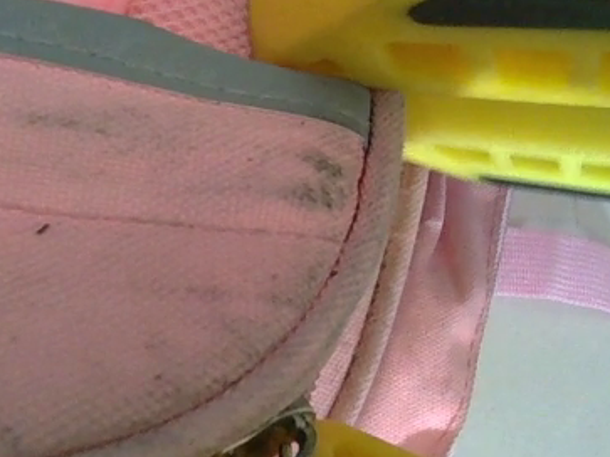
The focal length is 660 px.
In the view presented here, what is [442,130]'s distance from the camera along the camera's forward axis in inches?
3.85

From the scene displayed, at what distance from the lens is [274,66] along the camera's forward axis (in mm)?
84

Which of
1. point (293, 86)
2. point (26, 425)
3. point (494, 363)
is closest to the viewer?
point (26, 425)

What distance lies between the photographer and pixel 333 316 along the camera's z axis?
0.243ft

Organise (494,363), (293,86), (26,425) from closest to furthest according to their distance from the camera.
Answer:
(26,425), (293,86), (494,363)

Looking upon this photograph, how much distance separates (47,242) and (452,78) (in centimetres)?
4.9

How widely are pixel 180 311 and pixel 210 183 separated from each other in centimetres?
1.5

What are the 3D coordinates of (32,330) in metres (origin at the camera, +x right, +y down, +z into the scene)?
(-0.025, 0.009, 0.061)

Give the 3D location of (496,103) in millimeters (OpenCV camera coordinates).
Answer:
(27, -18, 94)

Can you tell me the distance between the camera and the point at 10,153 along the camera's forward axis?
6.7 cm

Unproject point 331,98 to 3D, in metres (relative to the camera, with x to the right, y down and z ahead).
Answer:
(0.003, -0.017, 0.085)

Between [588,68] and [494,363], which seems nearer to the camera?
[588,68]

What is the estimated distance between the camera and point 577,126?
91 mm

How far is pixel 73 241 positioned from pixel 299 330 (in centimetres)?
2.5

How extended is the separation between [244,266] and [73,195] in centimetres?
1.9

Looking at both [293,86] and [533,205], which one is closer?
[293,86]

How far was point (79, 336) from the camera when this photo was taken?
6.1 centimetres

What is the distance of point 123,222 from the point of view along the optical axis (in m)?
0.07

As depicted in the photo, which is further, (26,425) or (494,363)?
(494,363)

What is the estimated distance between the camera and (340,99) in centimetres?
8.5

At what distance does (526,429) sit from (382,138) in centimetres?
18.1

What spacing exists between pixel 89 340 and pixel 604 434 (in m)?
0.23

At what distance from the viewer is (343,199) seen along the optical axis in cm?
8.2
